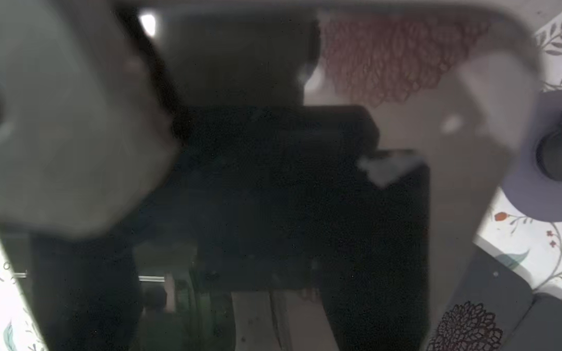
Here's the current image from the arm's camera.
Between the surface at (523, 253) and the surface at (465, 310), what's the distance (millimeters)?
55 mm.
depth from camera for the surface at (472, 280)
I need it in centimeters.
25.4 cm.
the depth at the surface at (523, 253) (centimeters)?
26.4 cm.
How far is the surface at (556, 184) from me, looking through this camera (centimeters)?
26.3 cm.
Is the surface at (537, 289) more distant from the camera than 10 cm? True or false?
True.
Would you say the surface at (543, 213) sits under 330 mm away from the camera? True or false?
True.
